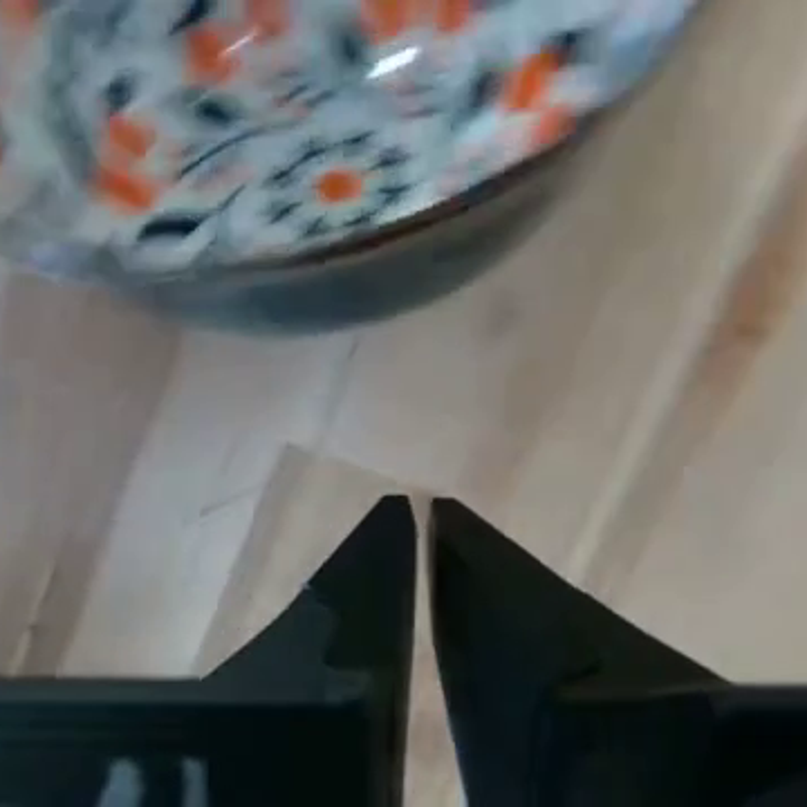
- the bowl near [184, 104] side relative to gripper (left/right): left
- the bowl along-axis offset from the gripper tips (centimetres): 7
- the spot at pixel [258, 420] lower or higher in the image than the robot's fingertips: higher
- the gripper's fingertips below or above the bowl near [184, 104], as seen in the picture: below
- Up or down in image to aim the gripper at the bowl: up
